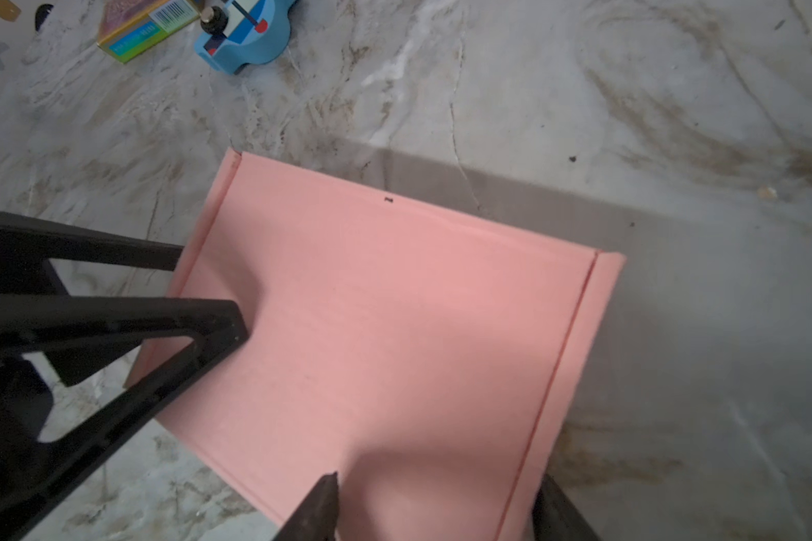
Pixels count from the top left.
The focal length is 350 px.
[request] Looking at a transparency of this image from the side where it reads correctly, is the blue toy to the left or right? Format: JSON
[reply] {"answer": "left"}
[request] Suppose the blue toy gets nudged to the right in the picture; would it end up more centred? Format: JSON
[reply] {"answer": "yes"}
